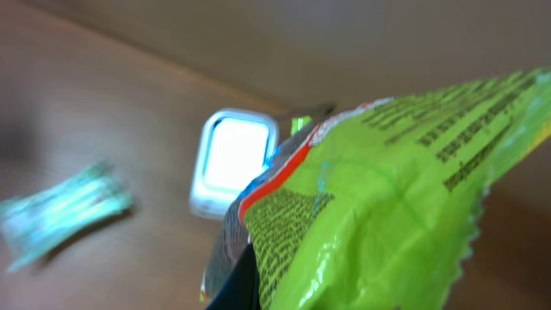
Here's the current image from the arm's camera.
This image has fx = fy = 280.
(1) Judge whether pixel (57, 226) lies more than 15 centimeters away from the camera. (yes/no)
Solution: yes
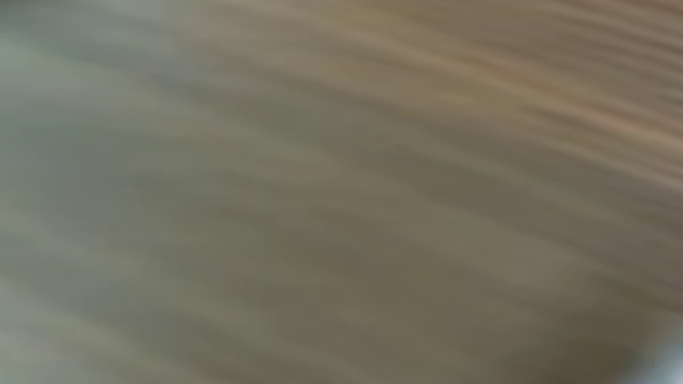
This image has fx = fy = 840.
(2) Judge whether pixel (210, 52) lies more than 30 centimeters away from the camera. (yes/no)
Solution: no
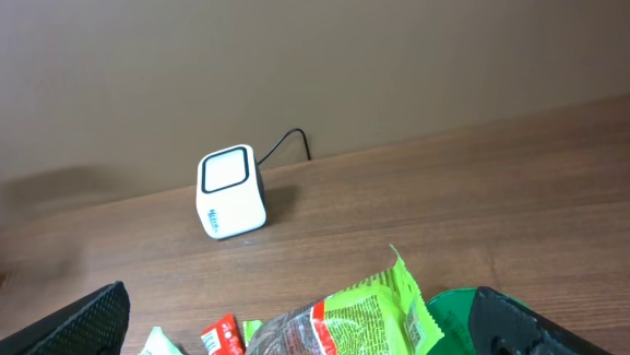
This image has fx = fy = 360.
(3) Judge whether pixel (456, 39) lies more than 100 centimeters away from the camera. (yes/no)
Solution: no
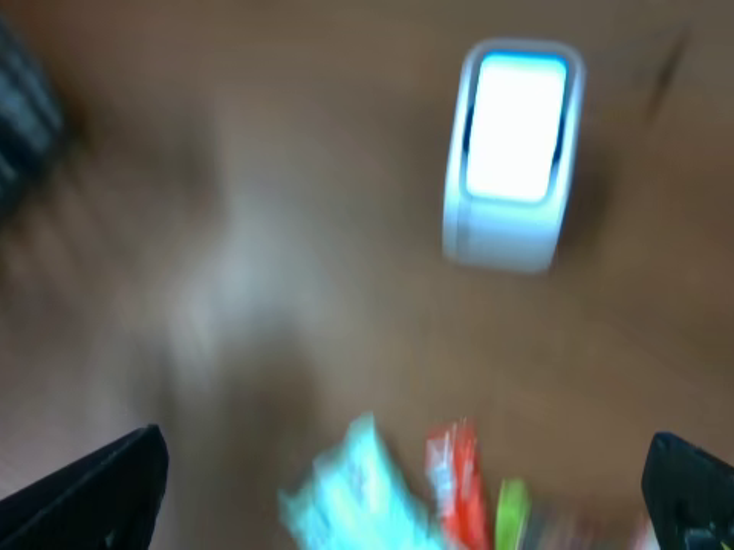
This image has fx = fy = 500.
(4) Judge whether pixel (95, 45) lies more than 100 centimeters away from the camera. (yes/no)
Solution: no
